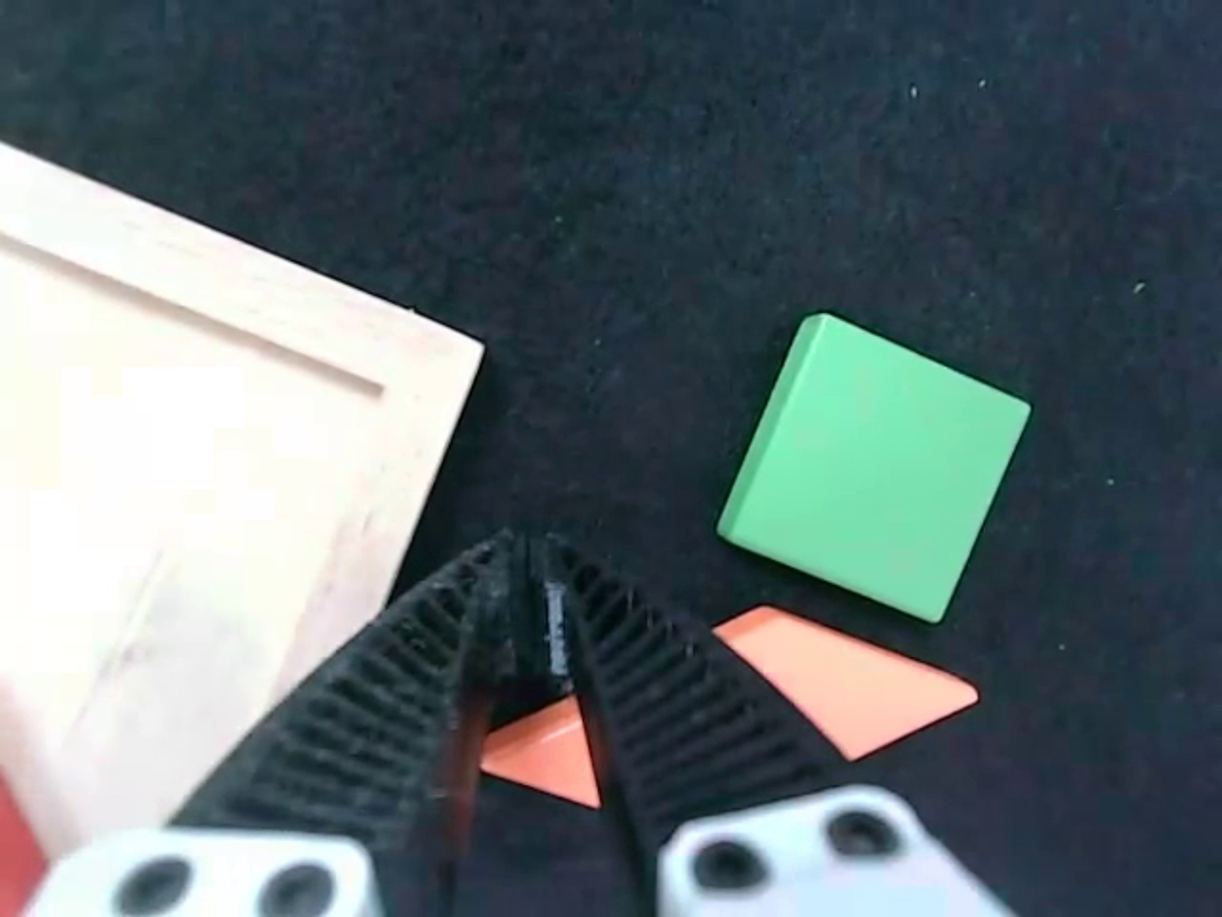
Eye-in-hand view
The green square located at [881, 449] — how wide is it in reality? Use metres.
0.036 metres
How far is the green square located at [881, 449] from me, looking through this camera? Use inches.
5.0 inches
